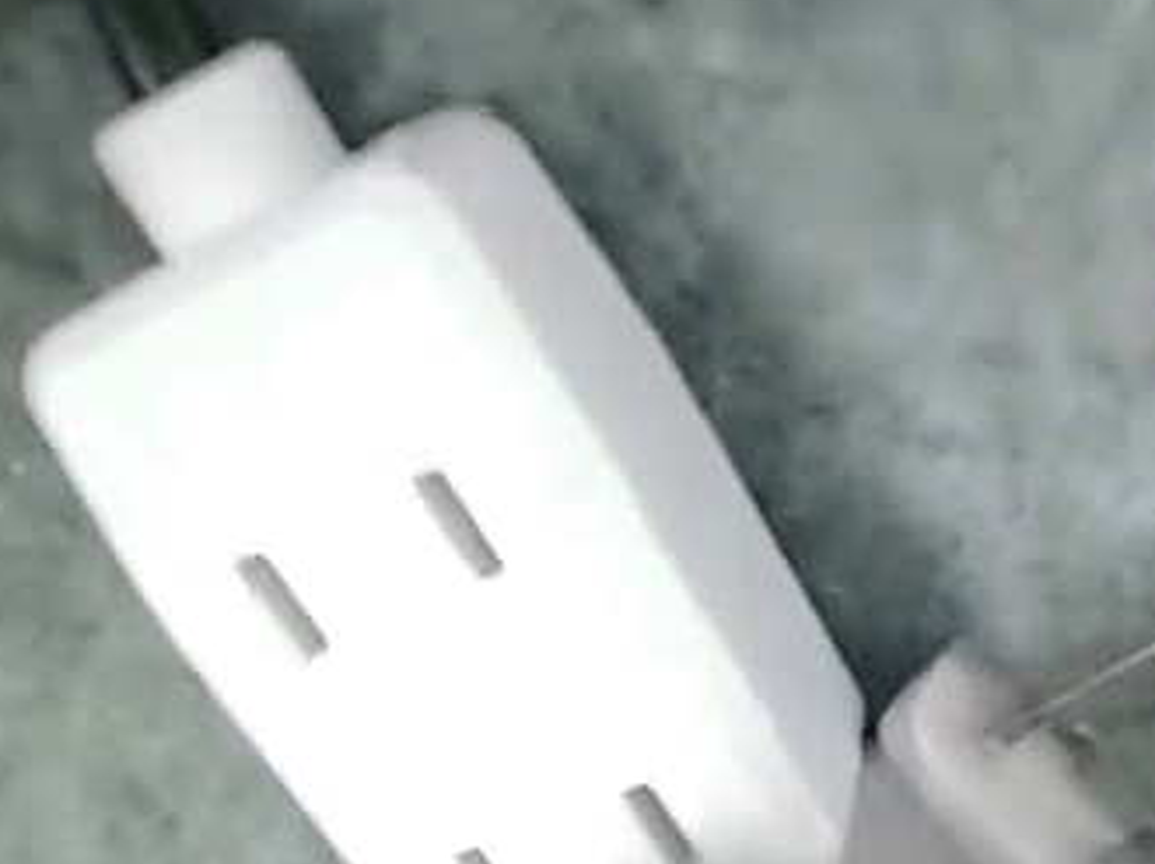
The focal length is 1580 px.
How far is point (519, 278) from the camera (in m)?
0.089
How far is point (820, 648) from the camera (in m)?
0.113
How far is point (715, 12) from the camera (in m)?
0.094
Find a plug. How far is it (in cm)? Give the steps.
Location: (383, 442)
Edges: (204, 677), (670, 367)
Span in pixels = sqrt((670 - 204)^2 + (677 - 367)^2) = 560 px
Physical span: about 3.5 cm
Distance = focal length * physical span / span in pixels = 1580 * 3.5 / 560 = 9.9 cm
